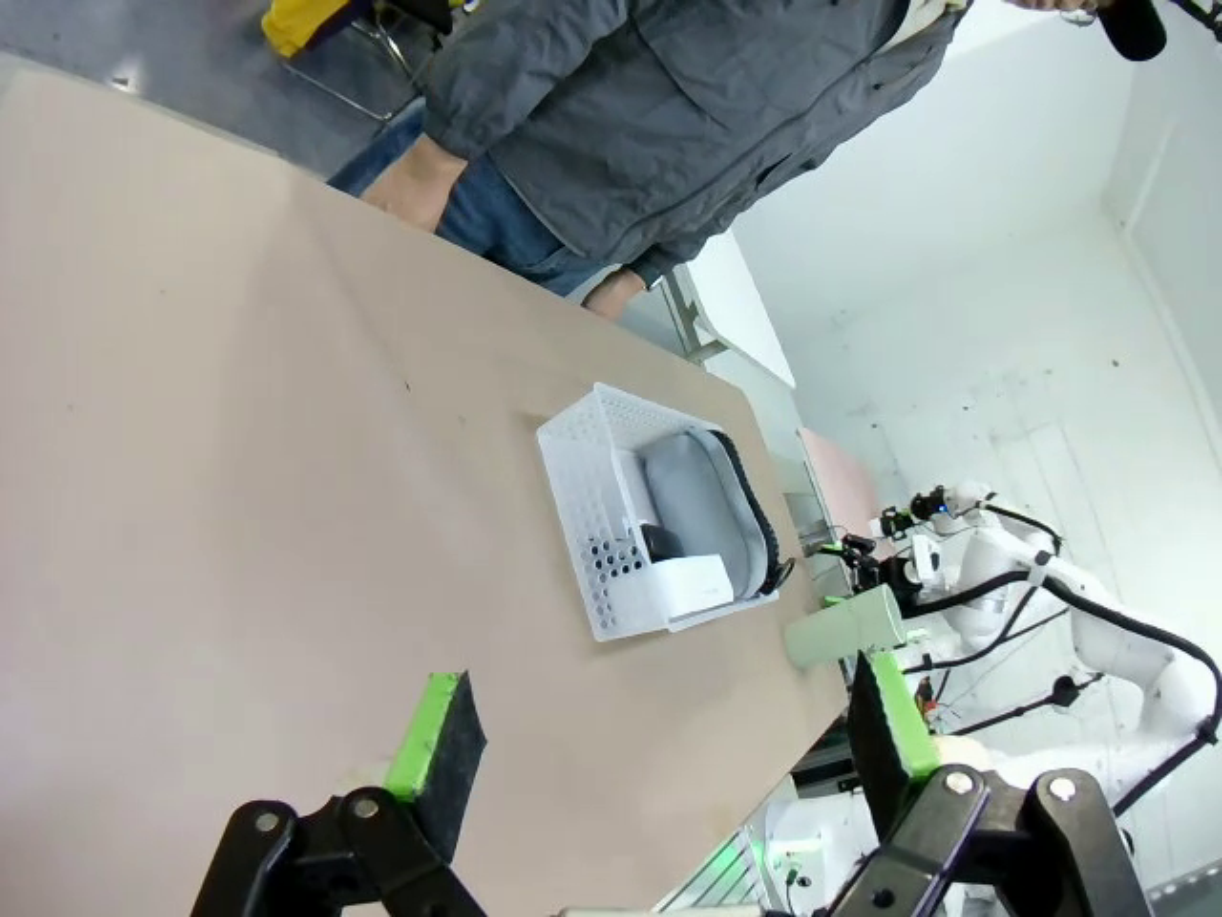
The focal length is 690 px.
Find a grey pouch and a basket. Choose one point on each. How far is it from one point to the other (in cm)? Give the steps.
Grey pouch: pixel (701, 495), depth: about 71.6 cm
Basket: pixel (592, 440), depth: about 56.8 cm
Gap in the image plane: about 12.1 cm
Depth gap = 71.6 - 56.8 = 14.8 cm
Distance = sqrt(gap in the image plane^2 + depth gap^2) = sqrt(12.1^2 + 14.8^2) = 19.1 cm
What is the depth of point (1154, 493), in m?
2.420
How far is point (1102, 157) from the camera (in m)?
2.336
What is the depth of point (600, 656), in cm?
56.0
